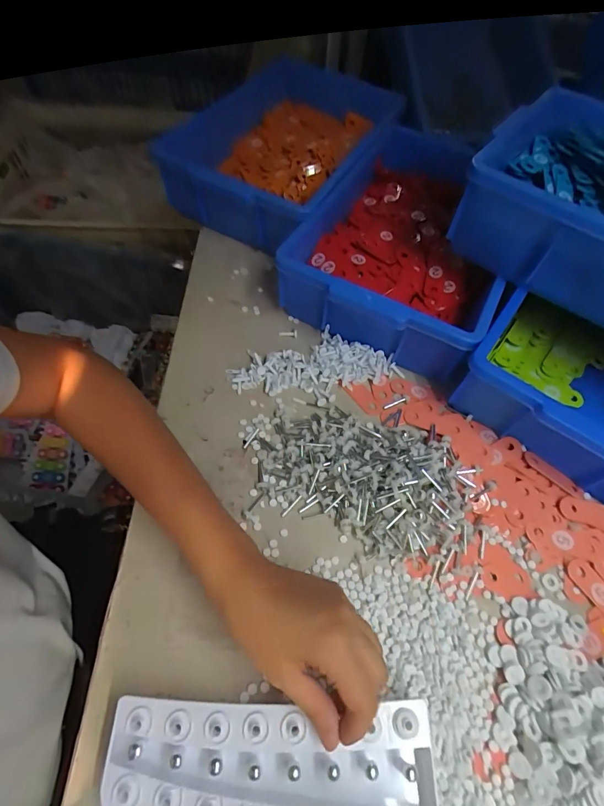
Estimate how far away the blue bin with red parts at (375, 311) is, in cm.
50.6
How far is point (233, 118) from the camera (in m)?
0.517
